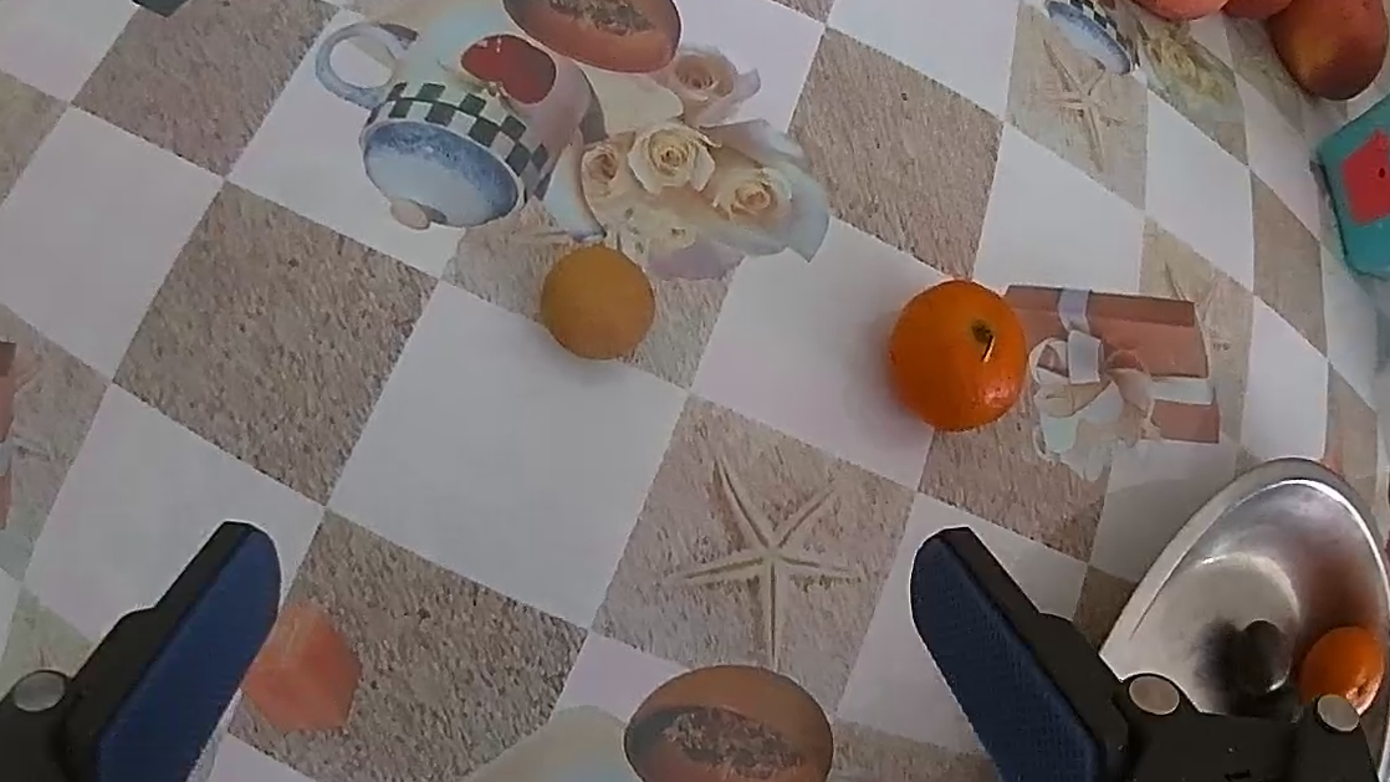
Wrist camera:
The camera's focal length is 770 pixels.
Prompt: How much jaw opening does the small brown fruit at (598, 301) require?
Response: 2.6 cm

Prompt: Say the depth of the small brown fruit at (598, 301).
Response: 16.8 cm

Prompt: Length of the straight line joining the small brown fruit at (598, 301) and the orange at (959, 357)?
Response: 8.5 cm

